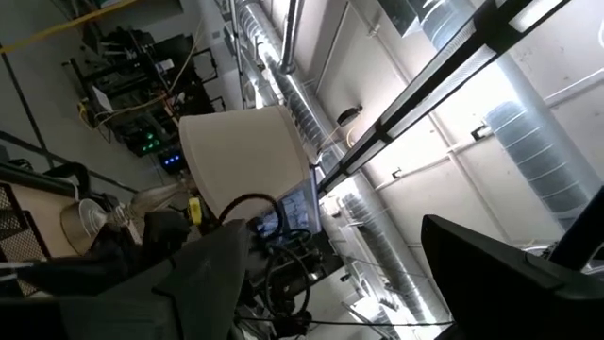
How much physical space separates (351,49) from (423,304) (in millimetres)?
3139

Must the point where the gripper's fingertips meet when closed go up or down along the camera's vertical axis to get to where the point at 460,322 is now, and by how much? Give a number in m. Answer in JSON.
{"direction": "down", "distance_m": 0.023}

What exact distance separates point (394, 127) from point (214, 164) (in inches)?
71.29

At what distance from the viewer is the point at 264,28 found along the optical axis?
449.5cm

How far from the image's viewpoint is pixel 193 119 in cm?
58.0

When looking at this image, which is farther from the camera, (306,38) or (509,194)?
(306,38)

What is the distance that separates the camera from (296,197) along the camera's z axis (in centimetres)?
149.5

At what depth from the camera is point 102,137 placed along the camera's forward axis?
3411mm

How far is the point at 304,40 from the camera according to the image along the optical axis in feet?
13.69

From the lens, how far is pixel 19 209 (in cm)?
30.6

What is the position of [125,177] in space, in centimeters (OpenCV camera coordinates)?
(-203.7, 4.5, 345.0)

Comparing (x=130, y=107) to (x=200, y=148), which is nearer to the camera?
(x=200, y=148)

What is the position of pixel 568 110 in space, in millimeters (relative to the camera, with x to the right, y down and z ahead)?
(1536, -361, 1757)

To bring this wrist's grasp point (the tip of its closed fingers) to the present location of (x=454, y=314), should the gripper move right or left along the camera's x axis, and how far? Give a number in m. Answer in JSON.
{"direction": "right", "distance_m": 0.033}

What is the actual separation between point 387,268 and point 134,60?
416.4 centimetres

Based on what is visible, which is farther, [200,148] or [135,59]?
[135,59]

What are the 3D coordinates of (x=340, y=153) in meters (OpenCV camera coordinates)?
(0.497, -0.272, 4.243)

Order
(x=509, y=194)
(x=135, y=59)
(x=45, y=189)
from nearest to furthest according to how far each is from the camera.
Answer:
(x=45, y=189), (x=509, y=194), (x=135, y=59)

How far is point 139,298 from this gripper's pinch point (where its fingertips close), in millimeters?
67

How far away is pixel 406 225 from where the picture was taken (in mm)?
3915

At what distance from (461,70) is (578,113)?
34.13 inches

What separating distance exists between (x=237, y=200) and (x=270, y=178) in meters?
0.08

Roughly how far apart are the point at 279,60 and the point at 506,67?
3.28 m

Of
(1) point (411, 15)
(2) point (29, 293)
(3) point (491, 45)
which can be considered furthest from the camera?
(1) point (411, 15)

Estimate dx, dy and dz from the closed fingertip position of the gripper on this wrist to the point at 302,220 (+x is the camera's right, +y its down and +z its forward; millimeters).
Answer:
(-20, 225, 1470)

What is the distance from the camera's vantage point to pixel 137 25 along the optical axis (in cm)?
449.9

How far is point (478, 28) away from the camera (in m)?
1.26
